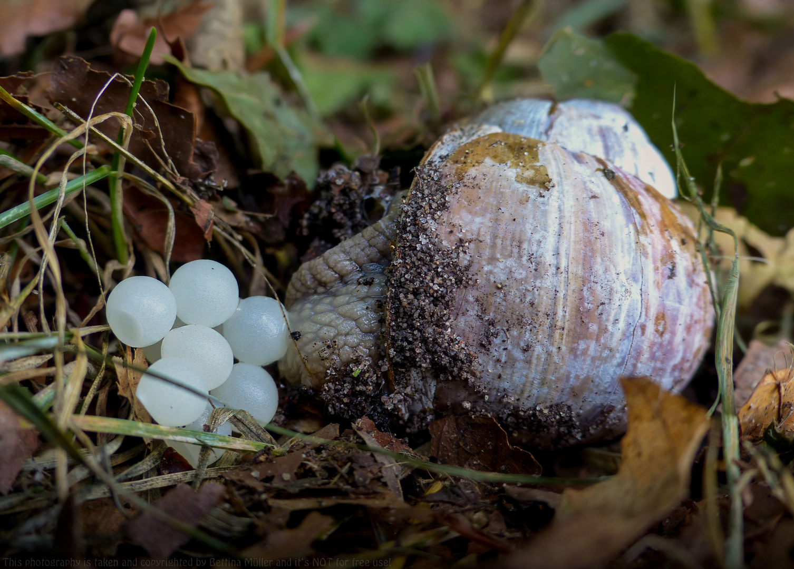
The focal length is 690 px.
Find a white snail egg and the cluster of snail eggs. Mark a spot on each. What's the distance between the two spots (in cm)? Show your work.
White snail egg: pixel (141, 311), depth ≈ 7.4 cm
Cluster of snail eggs: pixel (200, 343), depth ≈ 7.6 cm
Gap in the image plane ≈ 0.7 cm
Depth gap = 7.6 − 7.4 = 0.2 cm
Straight-line distance = √(gap in the image plane² + depth gap²) = √(0.7² + 0.2²) = 0.7 cm
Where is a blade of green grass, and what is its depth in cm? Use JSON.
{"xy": [723, 368], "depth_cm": 7.4}
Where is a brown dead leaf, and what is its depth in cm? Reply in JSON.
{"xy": [145, 138], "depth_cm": 8.4}
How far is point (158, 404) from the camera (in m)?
0.070
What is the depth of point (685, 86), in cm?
10.4
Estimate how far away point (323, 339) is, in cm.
8.3
